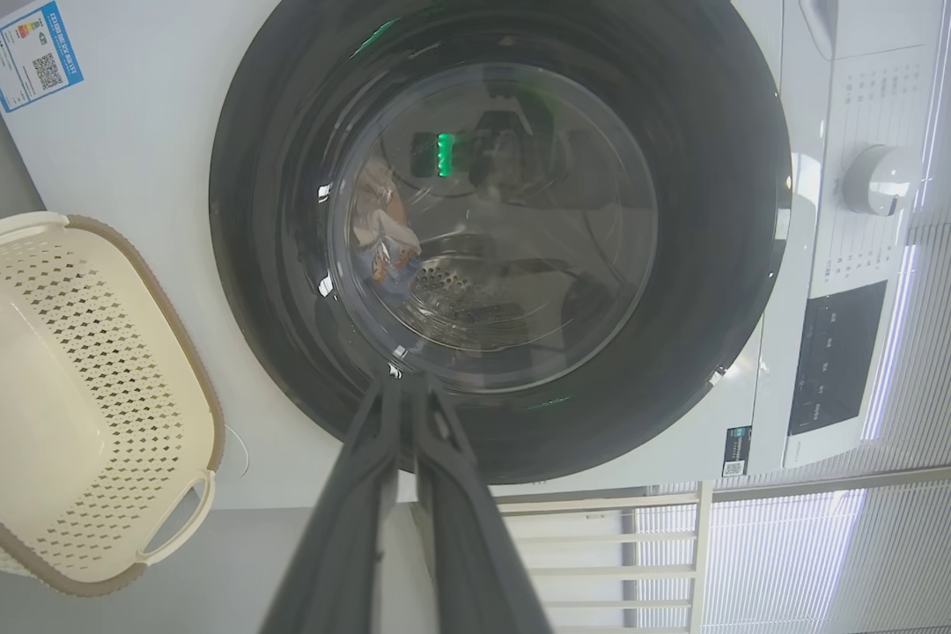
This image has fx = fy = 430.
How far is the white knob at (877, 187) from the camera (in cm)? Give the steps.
Real size ≈ 6.5 cm
Opposite edges: (874, 215), (884, 144)
Apparent size = √((884 − 874)² + (215 − 144)²) = 72 px
Depth = focal length × real size / apparent size = 430 × 6.5 / 72 = 38.8 cm
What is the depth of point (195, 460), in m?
0.467
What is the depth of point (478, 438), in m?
0.471
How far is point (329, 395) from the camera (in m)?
0.467
